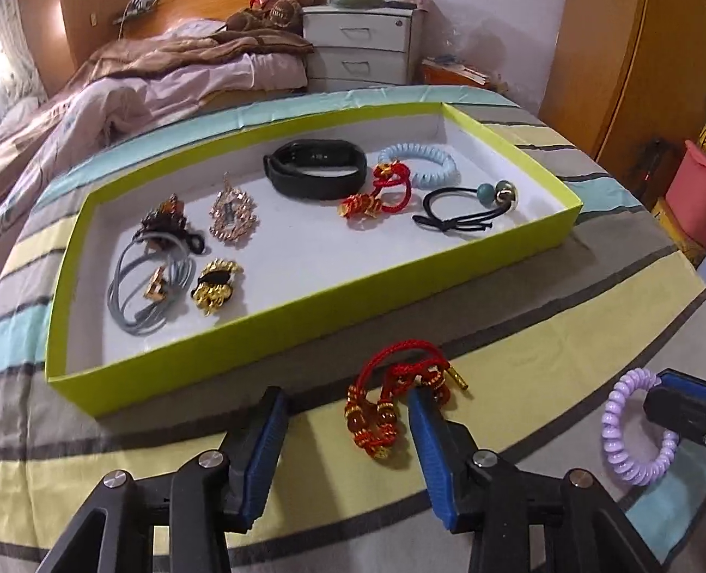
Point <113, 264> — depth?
16.7 centimeters from the camera.
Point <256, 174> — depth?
21.5 centimeters from the camera.
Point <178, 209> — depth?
16.4 centimeters from the camera.
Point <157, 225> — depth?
15.6 centimeters from the camera.
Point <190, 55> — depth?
74.0 centimeters from the camera.
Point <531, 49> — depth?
107.9 centimeters from the camera.
